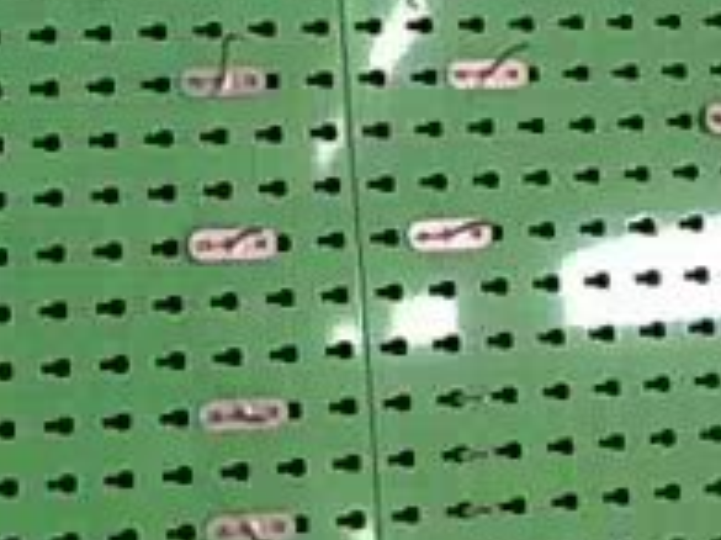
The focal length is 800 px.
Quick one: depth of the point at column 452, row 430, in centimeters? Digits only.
80.2

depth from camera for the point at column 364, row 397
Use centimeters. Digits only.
78.4

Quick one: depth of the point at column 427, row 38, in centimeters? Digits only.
85.3

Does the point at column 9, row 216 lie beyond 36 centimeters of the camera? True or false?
true

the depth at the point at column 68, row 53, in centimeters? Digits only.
76.1

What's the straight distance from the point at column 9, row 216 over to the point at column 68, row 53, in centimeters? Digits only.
17.3

